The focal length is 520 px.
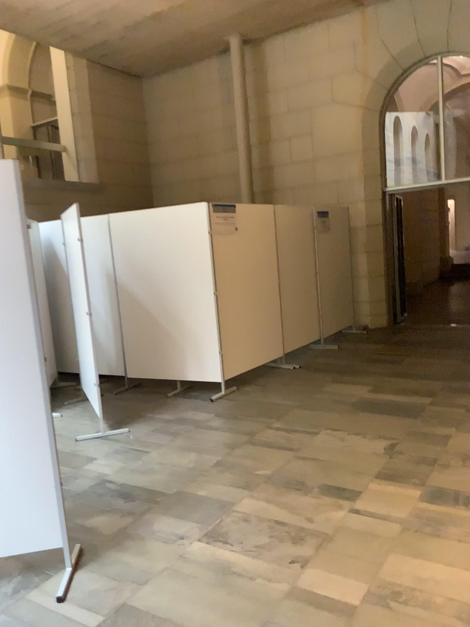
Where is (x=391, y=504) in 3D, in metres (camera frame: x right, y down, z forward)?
(0.86, 1.06, 2.86)

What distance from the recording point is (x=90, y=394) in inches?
167

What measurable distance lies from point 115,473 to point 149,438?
640mm

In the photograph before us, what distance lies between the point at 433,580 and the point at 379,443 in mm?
1502

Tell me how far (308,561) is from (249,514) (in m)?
0.52

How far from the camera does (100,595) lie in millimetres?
2301

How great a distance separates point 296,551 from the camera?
2.50m

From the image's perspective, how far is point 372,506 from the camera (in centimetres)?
285

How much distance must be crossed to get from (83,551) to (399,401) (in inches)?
116

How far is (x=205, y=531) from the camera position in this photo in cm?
273

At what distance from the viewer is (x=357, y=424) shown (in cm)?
412

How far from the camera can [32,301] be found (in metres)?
2.34

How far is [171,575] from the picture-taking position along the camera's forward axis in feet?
7.84

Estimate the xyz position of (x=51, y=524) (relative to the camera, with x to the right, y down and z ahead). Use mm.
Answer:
(-879, 1011, 2480)

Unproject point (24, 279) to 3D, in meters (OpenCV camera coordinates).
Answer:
(-0.95, -0.15, 2.33)

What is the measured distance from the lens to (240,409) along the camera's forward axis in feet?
15.7
